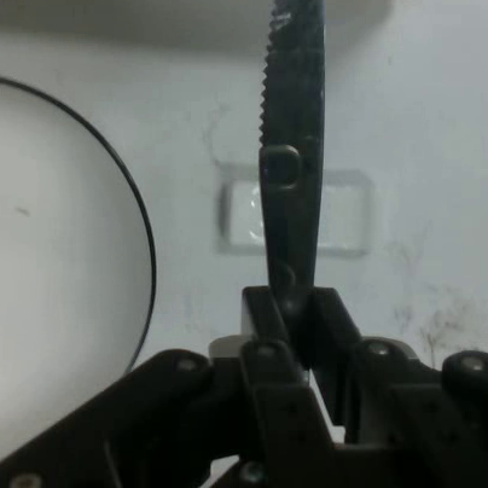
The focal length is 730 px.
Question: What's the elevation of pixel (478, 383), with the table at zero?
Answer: 22.6 cm

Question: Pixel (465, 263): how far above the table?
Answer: 0.0 cm

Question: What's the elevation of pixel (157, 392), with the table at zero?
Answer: 23.1 cm

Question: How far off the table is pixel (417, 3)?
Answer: 0.0 cm

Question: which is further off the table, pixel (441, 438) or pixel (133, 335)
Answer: pixel (441, 438)

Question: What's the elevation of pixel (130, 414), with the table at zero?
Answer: 23.8 cm

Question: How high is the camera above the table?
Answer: 35.3 cm

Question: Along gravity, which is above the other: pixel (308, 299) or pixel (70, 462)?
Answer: pixel (70, 462)

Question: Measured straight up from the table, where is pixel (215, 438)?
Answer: 22.2 cm

